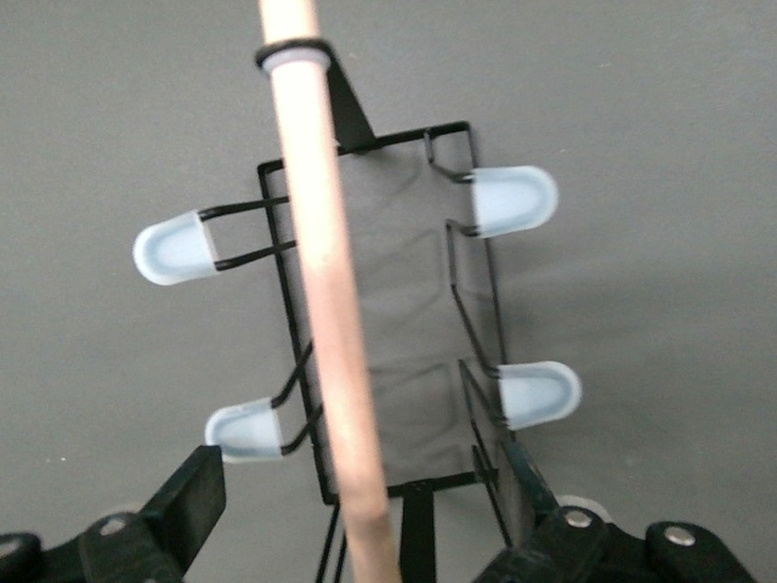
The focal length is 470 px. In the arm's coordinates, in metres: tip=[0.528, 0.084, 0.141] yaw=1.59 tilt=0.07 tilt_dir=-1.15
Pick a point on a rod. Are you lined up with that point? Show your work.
Rod: pixel (300, 94)
Spot straight below the gripper: (362, 474)
Offset right in the picture: about -0.007 m
Offset up in the picture: about 0.117 m
Picture right, in the arm's axes = (cos(yaw), sin(yaw)) = (cos(1.59), sin(1.59)) = (-0.019, 1.000)
Picture up, in the arm's axes = (-sin(yaw), cos(yaw)) = (-1.000, -0.019)
Move = offset right * picture right + offset up * picture up = -0.007 * (-0.019, 1.000) + 0.117 * (-1.000, -0.019) = (-0.117, -0.009) m
New position = tip + move = (0.528, 0.084) + (-0.117, -0.009) = (0.411, 0.075) m
Distance to move = sqrt((-0.117)^2 + (-0.009)^2) = 0.117 m
Lined up (within 0.02 m)? 0.117 >= 0.02, so no
